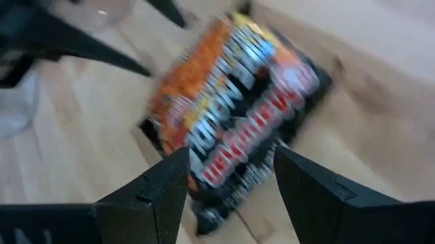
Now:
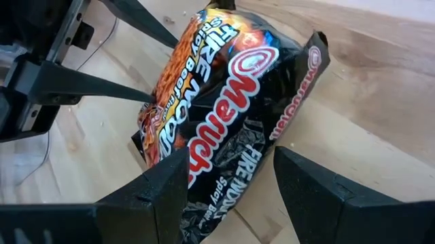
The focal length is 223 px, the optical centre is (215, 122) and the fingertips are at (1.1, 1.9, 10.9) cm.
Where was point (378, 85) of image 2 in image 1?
[382, 126]
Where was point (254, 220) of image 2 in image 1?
[252, 221]
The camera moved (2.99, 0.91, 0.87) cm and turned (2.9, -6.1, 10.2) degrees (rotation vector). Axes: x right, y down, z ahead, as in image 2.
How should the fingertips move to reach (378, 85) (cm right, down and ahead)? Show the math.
Same point in image 1: (382, 126)
Lens distortion: small
With the camera's turn undone = (382, 126) rotated by (-2.9, 6.1, -10.2) degrees = (421, 104)
Parallax in x = 421 - 378 = 43 px
Pixels from centre = 421 - 215 = 206 px
Depth = (focal length * move right - pixels from centre * move ahead) / parallax = (223 * 2.99 - 206 * 0.87) / 43 = (666.77 - 179.22) / 43 = 487.55 / 43 = 11.3 cm
Right of the camera = (x - centre x) * depth / focal length = (378 - 215) * 11.3 / 223 = 8.3 cm
Down from the camera = (y - centre y) * depth / focal length = (85 - 122) * 11.3 / 223 = -1.9 cm
Offset = (right, down, depth) - fingertips = (8.3, -1.9, 11.3) - (1.1, 1.9, 10.9) = (7.2, -3.8, 0.4) cm
Between the fingers? no
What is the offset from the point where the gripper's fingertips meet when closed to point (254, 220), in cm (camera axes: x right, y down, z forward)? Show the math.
Same point in image 1: (252, 221)
Lens distortion: small
With the camera's turn undone = (252, 221) rotated by (-2.9, 6.1, -10.2) degrees = (297, 227)
Parallax in x = 297 - 254 = 43 px
Pixels from centre = 297 - 215 = 82 px
Depth = (focal length * move right - pixels from centre * move ahead) / parallax = (223 * 2.99 - 82 * 0.87) / 43 = (666.77 - 71.34) / 43 = 595.43 / 43 = 13.8 cm
Right of the camera = (x - centre x) * depth / focal length = (254 - 215) * 13.8 / 223 = 2.4 cm
Down from the camera = (y - centre y) * depth / focal length = (220 - 122) * 13.8 / 223 = 6.1 cm
Offset = (right, down, depth) - fingertips = (2.4, 6.1, 13.8) - (1.1, 1.9, 10.9) = (1.3, 4.2, 2.9) cm
Between the fingers? no
